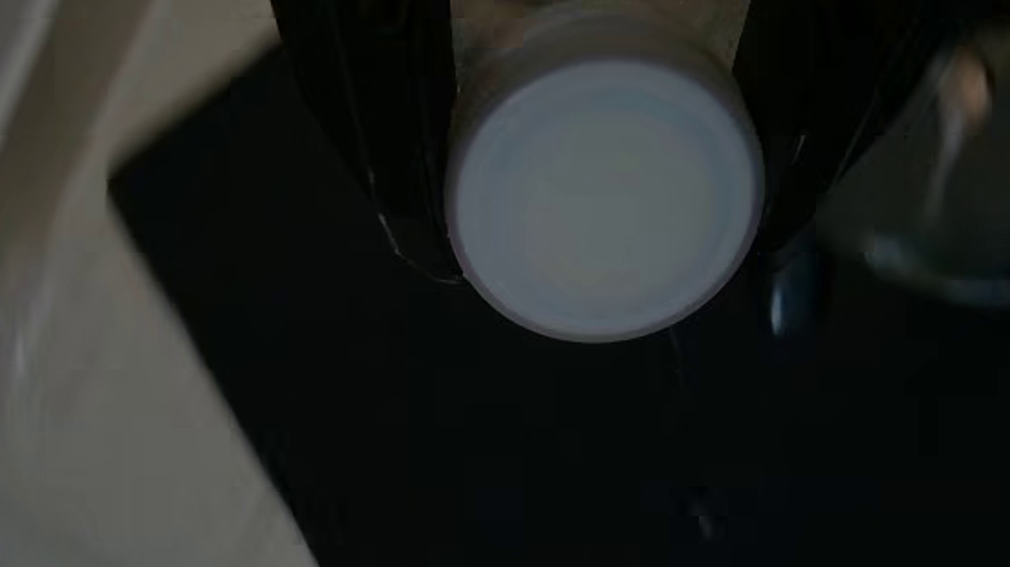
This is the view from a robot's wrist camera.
**What gripper opening do I need for the round white lid?
A) 67 mm
B) 34 mm
C) 8 mm
D) 17 mm**
B) 34 mm

**Estimate the distance between the camera and the round white lid.
A) 38 mm
B) 165 mm
C) 343 mm
D) 79 mm**
D) 79 mm

